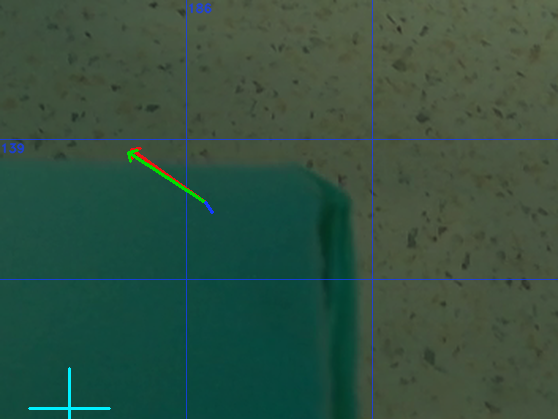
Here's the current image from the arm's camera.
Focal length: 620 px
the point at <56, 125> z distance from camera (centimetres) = 16.8
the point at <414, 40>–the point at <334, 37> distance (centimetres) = 2.5
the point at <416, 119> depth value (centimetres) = 18.1
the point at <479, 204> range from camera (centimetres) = 17.7
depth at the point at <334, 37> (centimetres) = 18.4
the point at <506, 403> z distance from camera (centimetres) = 16.5
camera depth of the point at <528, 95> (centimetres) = 18.7
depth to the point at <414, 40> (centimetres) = 18.7
